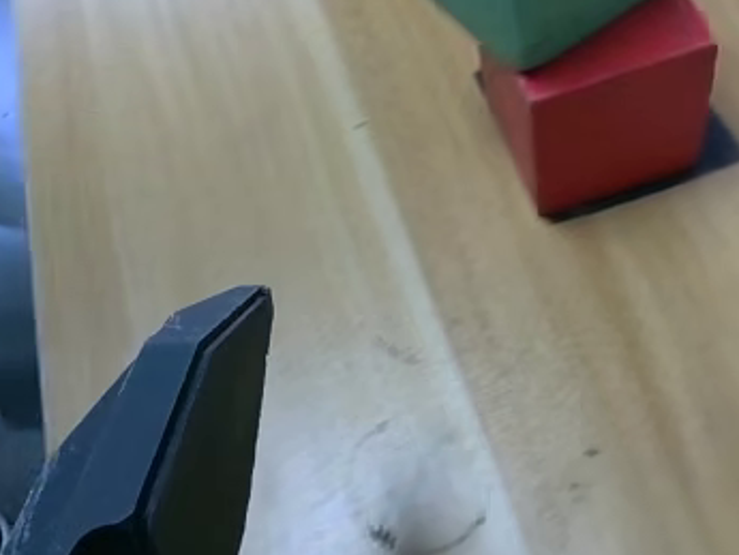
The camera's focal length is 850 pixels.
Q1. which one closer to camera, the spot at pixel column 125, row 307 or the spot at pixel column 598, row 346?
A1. the spot at pixel column 598, row 346

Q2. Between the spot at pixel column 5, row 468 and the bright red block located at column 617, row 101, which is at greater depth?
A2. the spot at pixel column 5, row 468

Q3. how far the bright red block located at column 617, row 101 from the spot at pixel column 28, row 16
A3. 19.7cm

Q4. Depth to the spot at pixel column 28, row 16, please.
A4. 27.4cm

